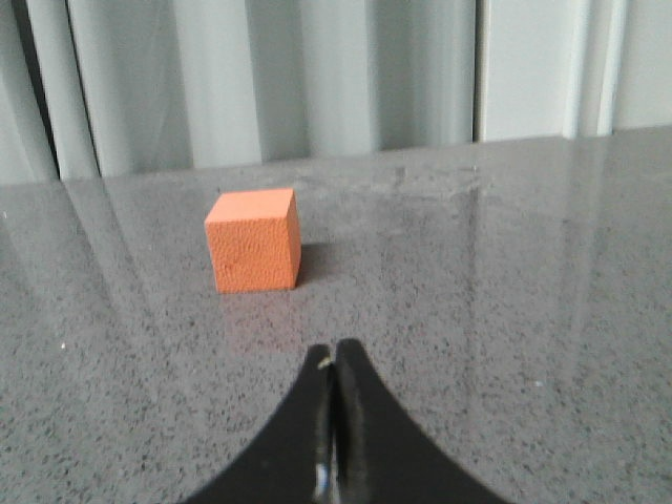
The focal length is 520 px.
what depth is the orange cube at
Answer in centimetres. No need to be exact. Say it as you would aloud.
Thirty-seven centimetres
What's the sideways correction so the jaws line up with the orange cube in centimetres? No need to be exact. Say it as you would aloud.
Six centimetres to the left
